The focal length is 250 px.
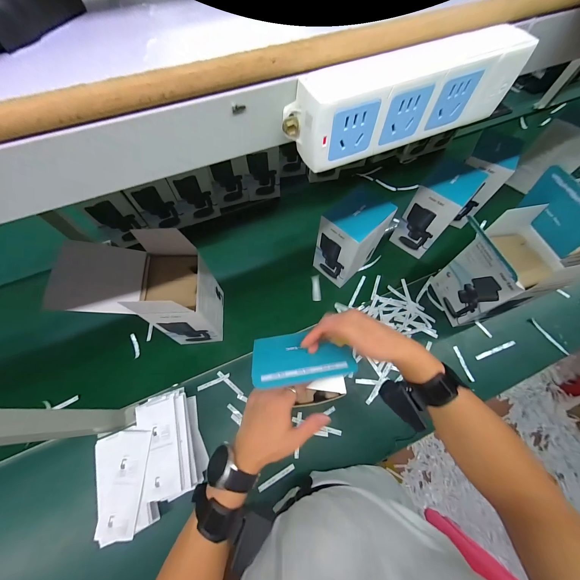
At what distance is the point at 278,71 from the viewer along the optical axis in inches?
5.78

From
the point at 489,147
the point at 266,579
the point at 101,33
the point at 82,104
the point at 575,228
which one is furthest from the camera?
the point at 489,147

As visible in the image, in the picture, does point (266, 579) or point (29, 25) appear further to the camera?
point (266, 579)

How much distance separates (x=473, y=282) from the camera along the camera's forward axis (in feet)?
1.952

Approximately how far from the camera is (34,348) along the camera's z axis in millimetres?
682

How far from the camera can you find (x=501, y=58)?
16.6 centimetres

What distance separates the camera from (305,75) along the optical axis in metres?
0.152

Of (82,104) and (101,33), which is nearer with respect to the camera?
(82,104)

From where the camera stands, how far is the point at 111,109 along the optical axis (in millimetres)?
129

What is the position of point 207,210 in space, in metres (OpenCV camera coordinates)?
(-0.277, -0.267, 0.833)

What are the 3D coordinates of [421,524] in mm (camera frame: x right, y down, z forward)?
(191, 340, 357)

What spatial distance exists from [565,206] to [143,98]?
2.231 ft

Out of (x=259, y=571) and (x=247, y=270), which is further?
(x=247, y=270)

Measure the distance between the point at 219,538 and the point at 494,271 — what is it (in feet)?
2.178

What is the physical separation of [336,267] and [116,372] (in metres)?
0.853

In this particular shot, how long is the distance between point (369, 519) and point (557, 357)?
695 millimetres

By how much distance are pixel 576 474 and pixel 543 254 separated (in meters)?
1.299

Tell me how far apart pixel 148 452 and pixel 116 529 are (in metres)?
0.126

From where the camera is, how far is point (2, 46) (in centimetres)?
13.1

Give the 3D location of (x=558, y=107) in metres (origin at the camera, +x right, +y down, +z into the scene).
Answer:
(1.161, -0.787, 1.065)

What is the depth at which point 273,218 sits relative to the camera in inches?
35.45

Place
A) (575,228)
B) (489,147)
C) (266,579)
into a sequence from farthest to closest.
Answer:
1. (489,147)
2. (575,228)
3. (266,579)

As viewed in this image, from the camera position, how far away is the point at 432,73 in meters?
0.156
